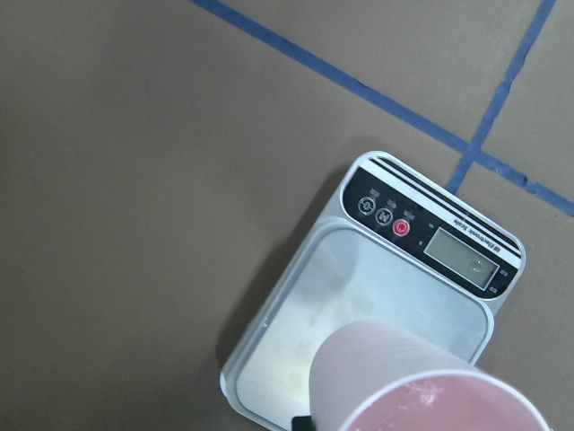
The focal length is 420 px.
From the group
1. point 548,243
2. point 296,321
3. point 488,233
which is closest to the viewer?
point 296,321

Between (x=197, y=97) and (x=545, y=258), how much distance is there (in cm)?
28.9

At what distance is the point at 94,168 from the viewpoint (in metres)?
0.292

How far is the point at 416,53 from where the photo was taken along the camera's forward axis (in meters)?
0.303

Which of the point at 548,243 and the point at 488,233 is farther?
the point at 548,243

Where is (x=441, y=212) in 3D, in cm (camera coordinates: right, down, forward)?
(11.0, -0.4, 29.7)

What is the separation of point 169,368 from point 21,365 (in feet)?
0.345

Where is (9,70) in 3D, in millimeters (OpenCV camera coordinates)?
(-190, -101, 283)

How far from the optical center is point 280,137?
300mm

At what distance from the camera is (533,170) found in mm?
317

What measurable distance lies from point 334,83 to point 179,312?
0.200m

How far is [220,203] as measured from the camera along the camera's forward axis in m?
0.300

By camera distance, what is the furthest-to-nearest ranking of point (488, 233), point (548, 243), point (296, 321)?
point (548, 243), point (488, 233), point (296, 321)

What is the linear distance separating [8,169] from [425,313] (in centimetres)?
30.4

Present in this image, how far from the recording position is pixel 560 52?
311mm

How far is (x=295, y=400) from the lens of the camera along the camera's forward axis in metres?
0.286

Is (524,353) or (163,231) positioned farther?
(524,353)

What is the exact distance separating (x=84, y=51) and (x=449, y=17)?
260mm

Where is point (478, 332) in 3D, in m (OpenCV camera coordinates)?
(0.134, 0.080, 0.292)

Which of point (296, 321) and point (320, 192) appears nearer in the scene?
point (296, 321)

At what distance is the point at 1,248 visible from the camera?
0.955ft

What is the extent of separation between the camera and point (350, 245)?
0.913 ft

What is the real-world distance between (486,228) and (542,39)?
0.487ft
